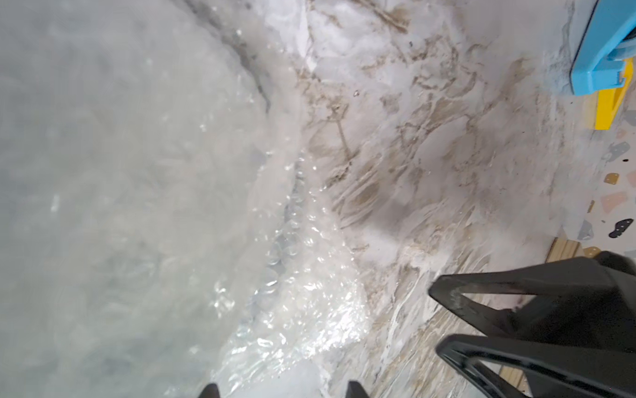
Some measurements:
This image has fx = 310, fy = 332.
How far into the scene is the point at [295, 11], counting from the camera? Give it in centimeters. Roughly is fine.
15 centimeters

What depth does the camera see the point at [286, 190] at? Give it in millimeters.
166 millimeters

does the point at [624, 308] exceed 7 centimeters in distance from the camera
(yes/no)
yes

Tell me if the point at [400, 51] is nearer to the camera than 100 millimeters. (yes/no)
no

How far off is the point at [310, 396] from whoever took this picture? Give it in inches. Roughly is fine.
9 inches

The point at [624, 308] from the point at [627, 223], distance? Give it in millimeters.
661 millimeters

